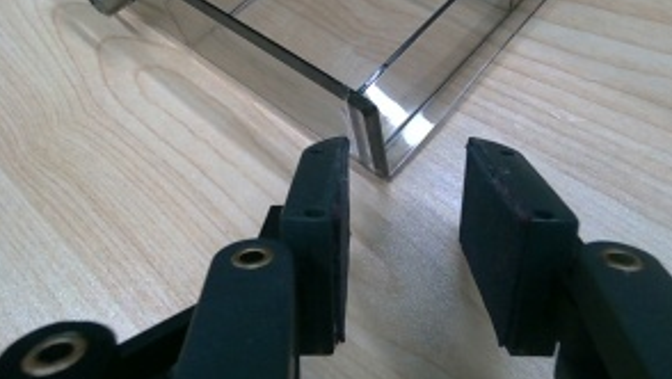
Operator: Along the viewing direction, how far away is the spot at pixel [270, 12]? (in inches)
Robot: Approximately 6.2 in
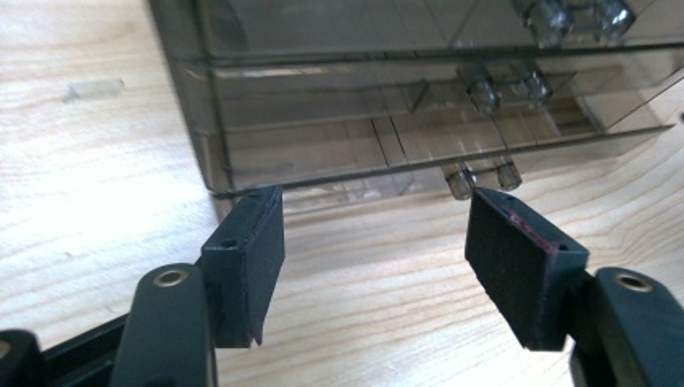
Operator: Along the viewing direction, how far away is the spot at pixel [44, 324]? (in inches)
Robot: Approximately 4.5 in
